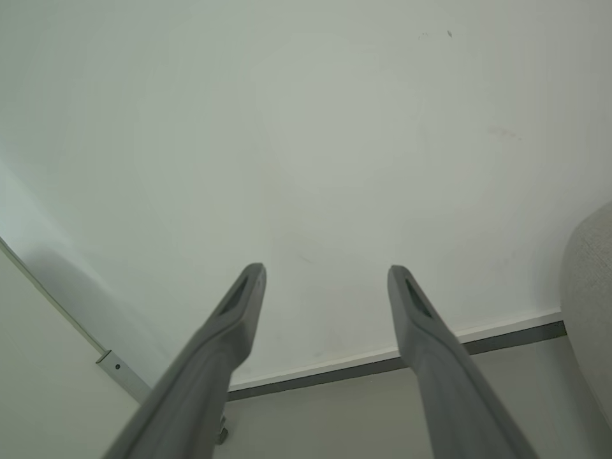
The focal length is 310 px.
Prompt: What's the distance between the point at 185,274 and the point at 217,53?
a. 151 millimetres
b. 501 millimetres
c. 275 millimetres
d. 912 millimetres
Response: b

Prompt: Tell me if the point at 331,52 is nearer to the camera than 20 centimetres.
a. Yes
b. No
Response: b

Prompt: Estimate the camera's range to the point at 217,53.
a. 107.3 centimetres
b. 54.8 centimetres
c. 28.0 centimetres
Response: b

